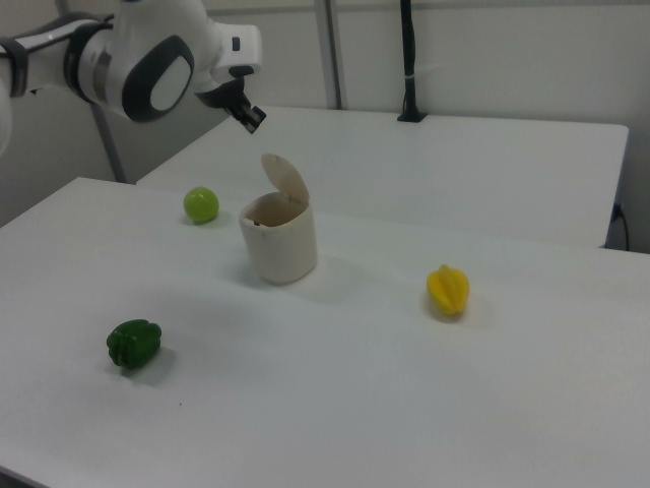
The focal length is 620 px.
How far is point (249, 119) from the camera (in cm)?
94.4
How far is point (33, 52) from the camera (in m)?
0.712
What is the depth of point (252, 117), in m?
0.935
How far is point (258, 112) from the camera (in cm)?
93.5
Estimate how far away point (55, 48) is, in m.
0.741
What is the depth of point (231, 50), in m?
0.825
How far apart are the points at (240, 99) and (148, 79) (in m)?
0.208
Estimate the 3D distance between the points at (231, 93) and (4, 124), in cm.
36.7
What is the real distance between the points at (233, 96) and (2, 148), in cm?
37.2
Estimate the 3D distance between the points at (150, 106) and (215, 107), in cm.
17.8
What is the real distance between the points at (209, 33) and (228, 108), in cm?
15.8
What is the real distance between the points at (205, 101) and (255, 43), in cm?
12.0
